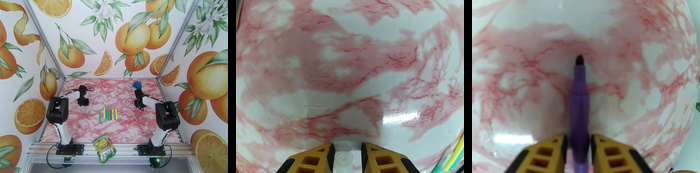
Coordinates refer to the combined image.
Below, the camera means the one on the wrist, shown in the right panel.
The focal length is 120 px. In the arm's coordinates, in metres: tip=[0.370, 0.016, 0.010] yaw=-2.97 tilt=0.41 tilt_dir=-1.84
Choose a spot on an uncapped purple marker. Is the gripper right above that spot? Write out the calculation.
Uncapped purple marker: pixel (579, 108)
Where the gripper would land: (582, 140)
Gap right in the image ≈ -0.003 m
Gap up in the image ≈ 0.033 m
Image right, in the arm's axes = (cos(yaw), sin(yaw)) = (cos(-2.97), sin(-2.97)) = (-0.985, -0.171)
Image up, in the arm's axes = (-sin(yaw), cos(yaw)) = (0.171, -0.985)
Move = gap right × image right + gap up × image up = -0.003 × (-0.985, -0.171) + 0.033 × (0.171, -0.985) = (0.009, -0.032) m
New position = tip + move = (0.370, 0.016) + (0.009, -0.032) = (0.379, -0.016) m
Length of the move = √(0.009² + (-0.032)²) = 0.033 m
Lined up (within 0.02 m)? 0.033 ≥ 0.02, so no
